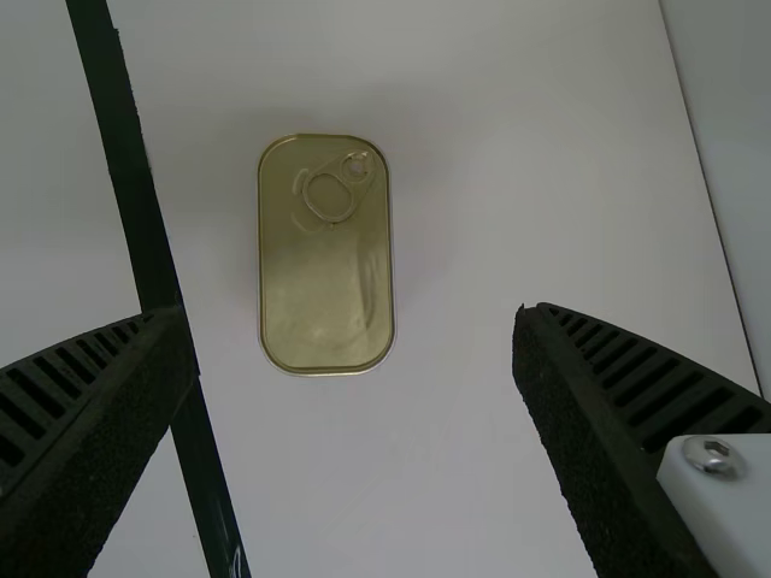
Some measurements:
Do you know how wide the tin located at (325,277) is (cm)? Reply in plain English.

Edge to edge, the tin located at (325,277) spans 5.5 cm.

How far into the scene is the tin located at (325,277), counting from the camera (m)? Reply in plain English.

Looking through the camera, the tin located at (325,277) is about 0.198 m away.

